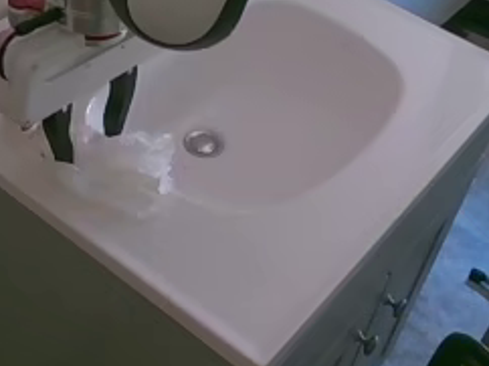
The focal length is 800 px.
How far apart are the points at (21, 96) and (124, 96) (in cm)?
15.6
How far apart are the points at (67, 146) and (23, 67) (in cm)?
13.8
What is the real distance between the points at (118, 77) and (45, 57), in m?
0.132
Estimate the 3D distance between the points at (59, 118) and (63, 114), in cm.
0.5
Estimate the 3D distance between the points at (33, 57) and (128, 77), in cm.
15.4
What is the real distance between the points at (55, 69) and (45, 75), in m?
0.011
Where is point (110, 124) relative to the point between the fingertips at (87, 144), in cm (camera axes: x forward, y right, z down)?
1.3, 2.1, -2.1
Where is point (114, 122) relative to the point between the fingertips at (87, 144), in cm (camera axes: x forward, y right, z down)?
0.7, 2.6, -2.3
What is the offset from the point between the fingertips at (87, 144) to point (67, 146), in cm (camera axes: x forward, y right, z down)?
-4.8, -1.1, 0.2
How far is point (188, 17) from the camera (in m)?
0.558
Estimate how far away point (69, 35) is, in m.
0.687
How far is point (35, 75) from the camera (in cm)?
67.5
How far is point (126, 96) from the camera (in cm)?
82.0
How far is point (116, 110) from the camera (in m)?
0.826
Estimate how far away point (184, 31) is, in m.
0.567
